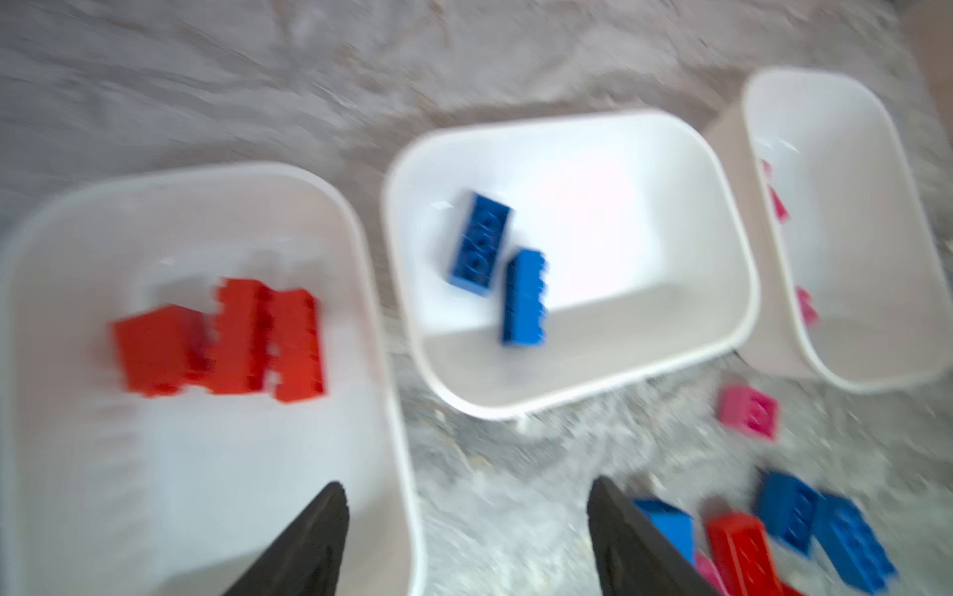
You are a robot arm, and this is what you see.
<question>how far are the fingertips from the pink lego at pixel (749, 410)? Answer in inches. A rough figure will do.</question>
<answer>11 inches.</answer>
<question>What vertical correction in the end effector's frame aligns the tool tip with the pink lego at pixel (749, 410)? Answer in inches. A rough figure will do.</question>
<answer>Down 4 inches.</answer>
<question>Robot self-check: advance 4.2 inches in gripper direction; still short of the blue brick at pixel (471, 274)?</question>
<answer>Yes.</answer>
